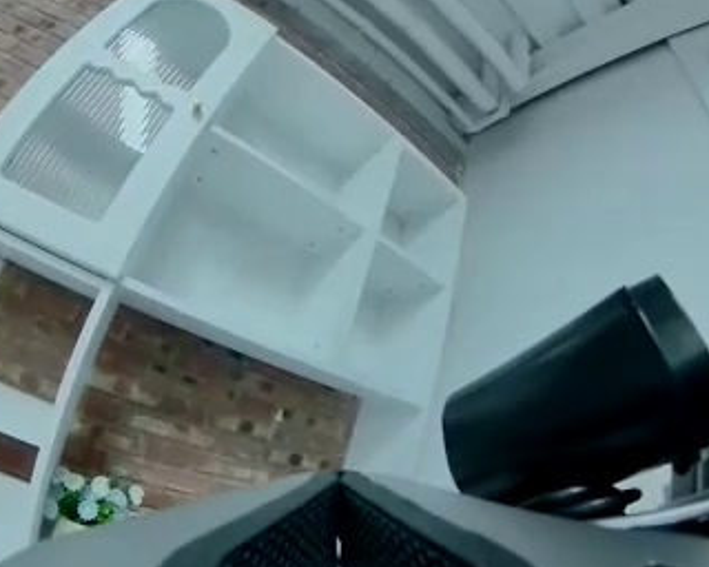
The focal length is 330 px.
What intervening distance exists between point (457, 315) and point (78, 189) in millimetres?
1196

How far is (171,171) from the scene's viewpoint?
0.483 meters

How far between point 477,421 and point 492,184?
1482mm

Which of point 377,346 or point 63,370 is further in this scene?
point 377,346

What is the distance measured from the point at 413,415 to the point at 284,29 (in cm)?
141.3

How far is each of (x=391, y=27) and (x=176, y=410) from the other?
151.9cm

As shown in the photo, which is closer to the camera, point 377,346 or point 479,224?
point 377,346

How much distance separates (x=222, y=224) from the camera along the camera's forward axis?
0.778 meters

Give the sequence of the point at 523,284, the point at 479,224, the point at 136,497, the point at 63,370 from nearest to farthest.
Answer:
the point at 136,497 < the point at 63,370 < the point at 523,284 < the point at 479,224

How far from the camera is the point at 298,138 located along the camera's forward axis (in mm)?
942

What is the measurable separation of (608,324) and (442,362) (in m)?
1.154

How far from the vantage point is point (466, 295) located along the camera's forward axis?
1.264m

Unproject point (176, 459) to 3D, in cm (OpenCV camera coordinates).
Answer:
(-42.5, 41.7, 67.0)

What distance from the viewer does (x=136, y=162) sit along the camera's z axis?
46.0cm

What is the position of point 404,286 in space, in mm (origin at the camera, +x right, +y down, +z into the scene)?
(140, 8, 933)

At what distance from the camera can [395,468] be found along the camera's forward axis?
74.4 cm

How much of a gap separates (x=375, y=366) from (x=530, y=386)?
33.47 inches

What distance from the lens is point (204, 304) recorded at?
72.1 cm

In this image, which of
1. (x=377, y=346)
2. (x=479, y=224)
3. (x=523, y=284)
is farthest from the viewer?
(x=479, y=224)

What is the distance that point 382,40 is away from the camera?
1.201 metres

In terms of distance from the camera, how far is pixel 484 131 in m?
1.631

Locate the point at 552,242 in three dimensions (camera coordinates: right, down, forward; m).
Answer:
(0.684, -0.149, 1.068)

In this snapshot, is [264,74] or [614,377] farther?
[264,74]
